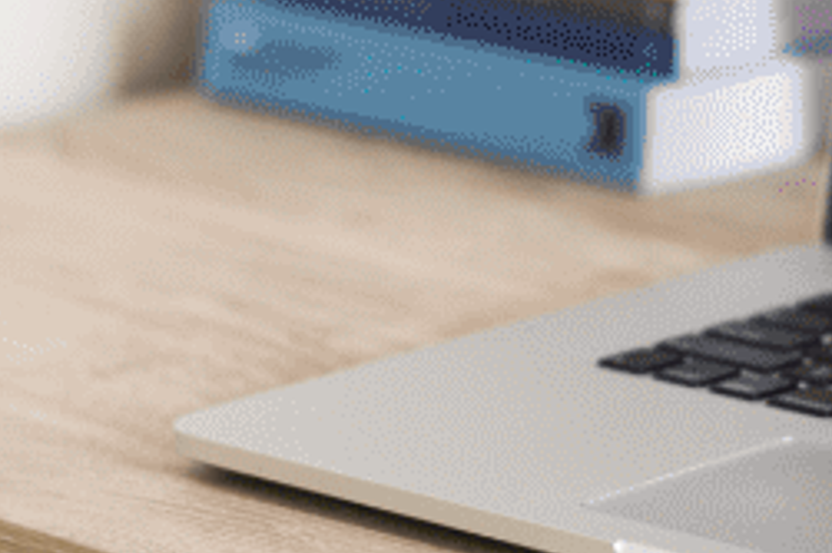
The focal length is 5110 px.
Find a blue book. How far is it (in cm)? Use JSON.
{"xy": [512, 100], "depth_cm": 154.3}
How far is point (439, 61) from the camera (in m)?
1.56
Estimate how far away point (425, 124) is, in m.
1.57
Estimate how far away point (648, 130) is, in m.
1.51
